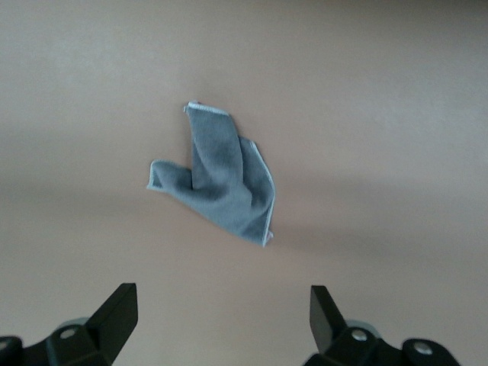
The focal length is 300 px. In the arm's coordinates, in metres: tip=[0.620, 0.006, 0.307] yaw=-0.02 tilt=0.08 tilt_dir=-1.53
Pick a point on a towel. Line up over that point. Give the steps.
Towel: pixel (221, 178)
Spot straight below the gripper: (235, 190)
Offset right in the image ≈ -0.019 m
Offset up in the image ≈ 0.017 m
Image right, in the arm's axes = (cos(yaw), sin(yaw)) = (cos(-0.02), sin(-0.02)) = (1.000, -0.020)
Image up, in the arm's axes = (-sin(yaw), cos(yaw)) = (0.020, 1.000)
Move = offset right × image right + offset up × image up = -0.019 × (1.000, -0.020) + 0.017 × (0.020, 1.000) = (-0.019, 0.017) m
Goal = tip + move = (0.620, 0.006) + (-0.019, 0.017) = (0.601, 0.023) m
Distance to move = √((-0.019)² + 0.017²) = 0.025 m
Already lined up (within 0.02 m)? 0.025 ≥ 0.02, so no
